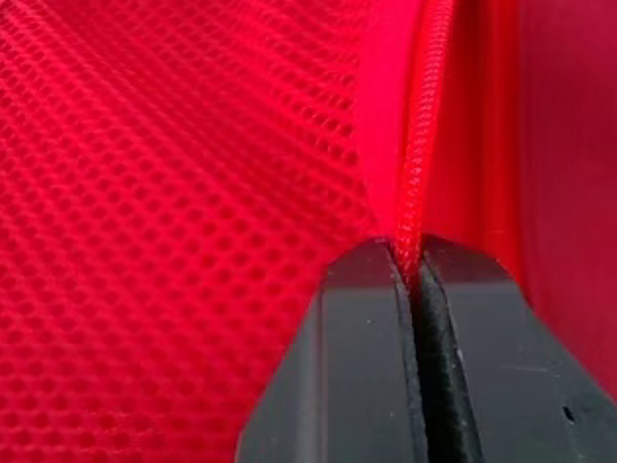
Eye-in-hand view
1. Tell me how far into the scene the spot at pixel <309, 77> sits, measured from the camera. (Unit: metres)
0.142 m
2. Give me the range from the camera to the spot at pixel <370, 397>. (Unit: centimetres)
6.5 cm
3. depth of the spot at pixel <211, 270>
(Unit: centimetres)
12.8 cm
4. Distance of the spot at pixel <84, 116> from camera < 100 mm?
no
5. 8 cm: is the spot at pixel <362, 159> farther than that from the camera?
yes
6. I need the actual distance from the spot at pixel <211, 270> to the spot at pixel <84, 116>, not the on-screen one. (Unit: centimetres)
4.8 cm
